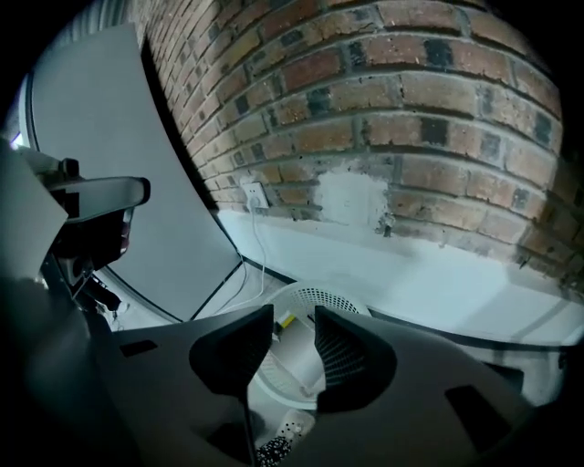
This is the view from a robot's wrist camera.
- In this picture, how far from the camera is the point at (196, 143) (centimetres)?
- It's 41.1 centimetres away.
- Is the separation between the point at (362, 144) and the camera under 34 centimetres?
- Yep.
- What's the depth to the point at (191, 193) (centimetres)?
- Looks like 52.3 centimetres.
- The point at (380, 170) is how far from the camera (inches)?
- I'd estimate 7.7 inches.
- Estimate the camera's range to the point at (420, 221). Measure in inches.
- Maybe 8.0 inches.
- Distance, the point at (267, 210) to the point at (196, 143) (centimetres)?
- 40.3 centimetres or so.
